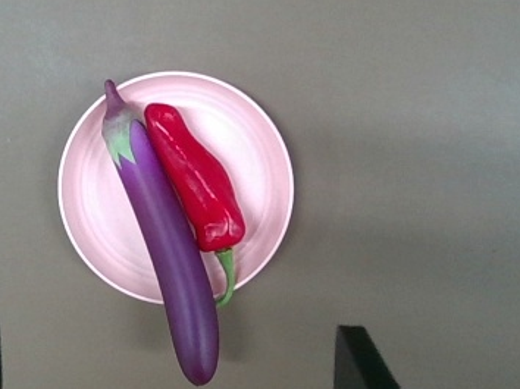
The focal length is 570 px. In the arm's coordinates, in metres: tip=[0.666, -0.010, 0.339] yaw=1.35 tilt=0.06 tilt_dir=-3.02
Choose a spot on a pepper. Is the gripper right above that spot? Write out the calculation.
Pepper: pixel (201, 181)
Going straight down, the gripper lands at: (199, 207)
Offset right in the picture ≈ 0.002 m
Offset up in the picture ≈ 0.022 m
Picture right, in the arm's axes = (cos(yaw), sin(yaw)) = (cos(1.35), sin(1.35)) = (0.219, 0.976)
Picture up, in the arm's axes = (-sin(yaw), cos(yaw)) = (-0.976, 0.219)
Move = offset right × picture right + offset up × picture up = 0.002 × (0.219, 0.976) + 0.022 × (-0.976, 0.219) = (-0.021, 0.007) m
Goal = tip + move = (0.666, -0.010) + (-0.021, 0.007) = (0.645, -0.003) m
Length of the move = √((-0.021)² + 0.007²) = 0.022 m
Lined up (within 0.02 m)? 0.022 ≥ 0.02, so no
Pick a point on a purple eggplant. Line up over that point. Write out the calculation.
Purple eggplant: pixel (178, 267)
Going straight down, the gripper lands at: (199, 207)
Offset right in the picture ≈ -0.018 m
Offset up in the picture ≈ -0.045 m
Picture right, in the arm's axes = (cos(yaw), sin(yaw)) = (cos(1.35), sin(1.35)) = (0.219, 0.976)
Picture up, in the arm's axes = (-sin(yaw), cos(yaw)) = (-0.976, 0.219)
Move = offset right × picture right + offset up × picture up = -0.018 × (0.219, 0.976) + (-0.045) × (-0.976, 0.219) = (0.040, -0.027) m
Goal = tip + move = (0.666, -0.010) + (0.040, -0.027) = (0.706, -0.037) m
Length of the move = √(0.040² + (-0.027)²) = 0.048 m
Lined up before the move (within 0.02 m)? 0.048 ≥ 0.02, so no
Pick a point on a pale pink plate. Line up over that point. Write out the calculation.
Pale pink plate: pixel (224, 118)
Going straight down, the gripper lands at: (199, 207)
Offset right in the picture ≈ 0.022 m
Offset up in the picture ≈ 0.073 m
Picture right, in the arm's axes = (cos(yaw), sin(yaw)) = (cos(1.35), sin(1.35)) = (0.219, 0.976)
Picture up, in the arm's axes = (-sin(yaw), cos(yaw)) = (-0.976, 0.219)
Move = offset right × picture right + offset up × picture up = 0.022 × (0.219, 0.976) + 0.073 × (-0.976, 0.219) = (-0.066, 0.037) m
Goal = tip + move = (0.666, -0.010) + (-0.066, 0.037) = (0.600, 0.027) m
Length of the move = √((-0.066)² + 0.037²) = 0.076 m
Lined up before the move (within 0.02 m)? 0.076 ≥ 0.02, so no
